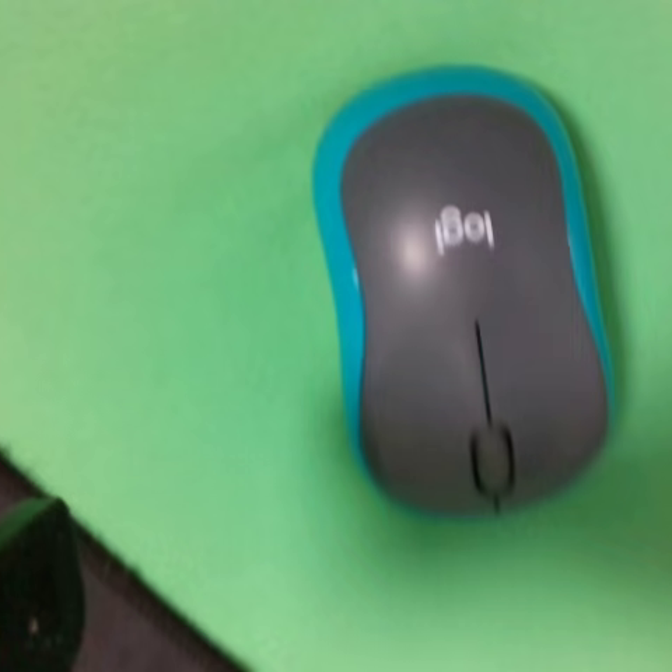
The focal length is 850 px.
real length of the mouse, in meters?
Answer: 0.095
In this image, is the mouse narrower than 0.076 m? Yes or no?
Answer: Yes
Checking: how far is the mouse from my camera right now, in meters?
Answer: 0.164
